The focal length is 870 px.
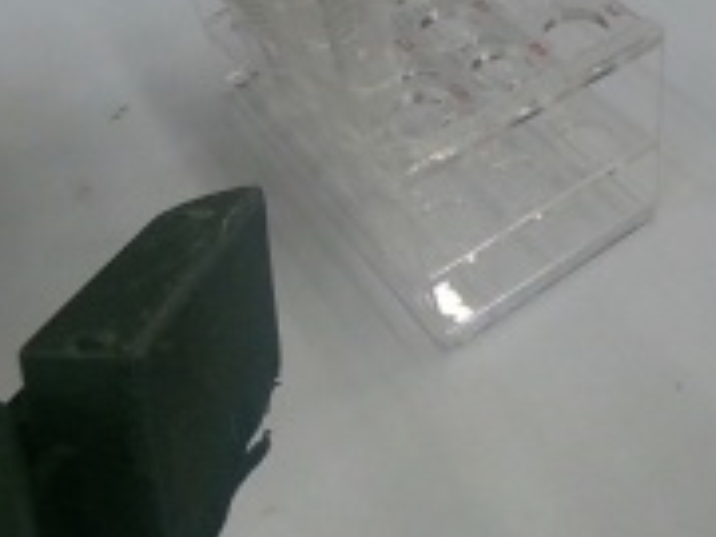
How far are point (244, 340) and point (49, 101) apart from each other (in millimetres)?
296

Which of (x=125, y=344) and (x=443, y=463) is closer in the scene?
(x=125, y=344)

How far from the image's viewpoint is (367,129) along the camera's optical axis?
0.689 ft

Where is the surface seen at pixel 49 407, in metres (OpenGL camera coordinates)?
(-0.025, -0.011, -0.076)

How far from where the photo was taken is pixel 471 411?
234 mm

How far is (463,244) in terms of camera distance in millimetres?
243

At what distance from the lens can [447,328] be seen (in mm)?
247

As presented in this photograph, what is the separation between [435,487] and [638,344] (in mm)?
69

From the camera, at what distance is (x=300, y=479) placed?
0.769 feet

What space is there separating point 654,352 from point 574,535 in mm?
57

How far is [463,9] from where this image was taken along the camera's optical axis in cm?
23.0

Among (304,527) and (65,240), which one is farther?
(65,240)

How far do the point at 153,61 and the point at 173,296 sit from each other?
0.303m

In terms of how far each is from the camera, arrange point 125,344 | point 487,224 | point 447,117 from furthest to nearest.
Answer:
1. point 487,224
2. point 447,117
3. point 125,344

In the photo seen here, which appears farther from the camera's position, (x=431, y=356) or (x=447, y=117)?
(x=431, y=356)

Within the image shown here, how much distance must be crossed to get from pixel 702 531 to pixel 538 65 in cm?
12.0

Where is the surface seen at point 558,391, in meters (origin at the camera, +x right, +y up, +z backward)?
(0.055, -0.034, -0.231)

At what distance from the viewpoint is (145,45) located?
1.221 feet

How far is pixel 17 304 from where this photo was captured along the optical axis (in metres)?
0.296

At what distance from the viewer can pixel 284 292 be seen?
275 mm

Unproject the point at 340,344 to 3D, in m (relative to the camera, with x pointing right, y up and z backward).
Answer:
(-0.004, -0.022, -0.258)

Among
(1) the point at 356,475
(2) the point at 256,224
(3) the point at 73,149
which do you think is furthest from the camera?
(3) the point at 73,149
